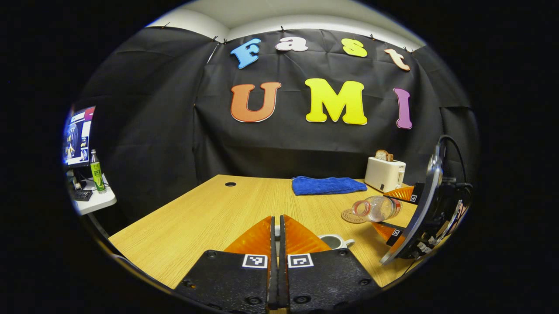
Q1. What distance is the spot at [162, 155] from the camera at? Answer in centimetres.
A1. ~53.0 cm.

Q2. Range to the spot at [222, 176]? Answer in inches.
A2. ~27.2 in.

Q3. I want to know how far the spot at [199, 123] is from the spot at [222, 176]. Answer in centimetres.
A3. ~40.4 cm.

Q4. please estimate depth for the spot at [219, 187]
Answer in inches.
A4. ~21.2 in.

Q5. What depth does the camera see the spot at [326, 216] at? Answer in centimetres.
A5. ~34.4 cm.

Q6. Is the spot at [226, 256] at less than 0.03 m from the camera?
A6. No.

